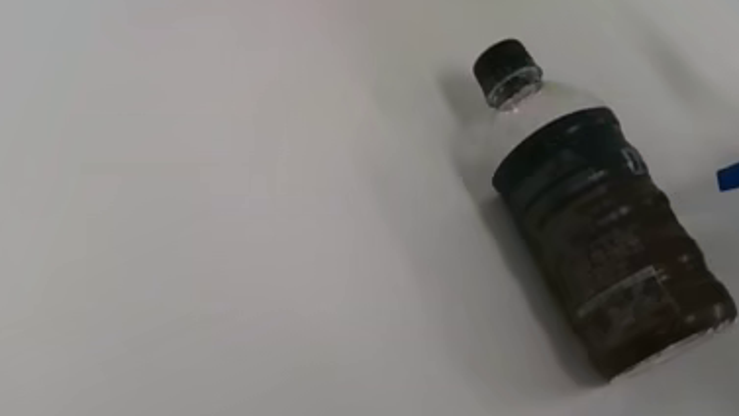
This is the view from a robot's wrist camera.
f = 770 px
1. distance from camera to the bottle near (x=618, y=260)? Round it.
35 centimetres
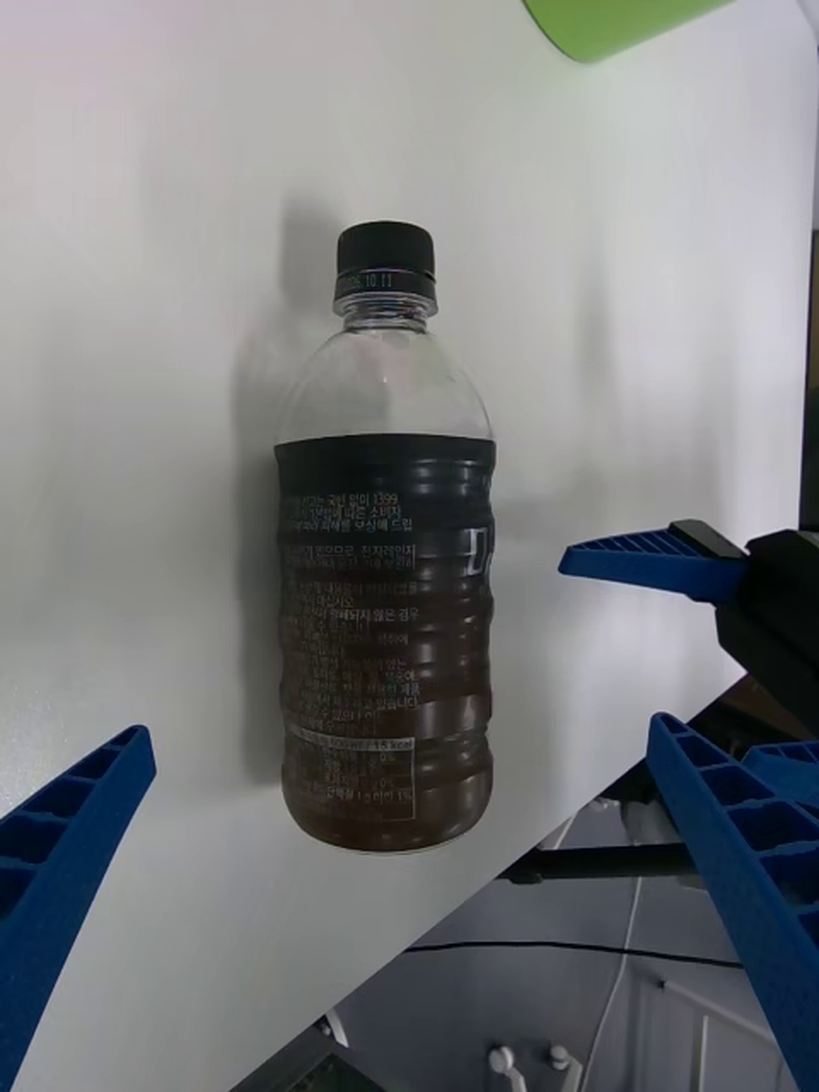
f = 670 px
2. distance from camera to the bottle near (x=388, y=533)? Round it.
18 centimetres
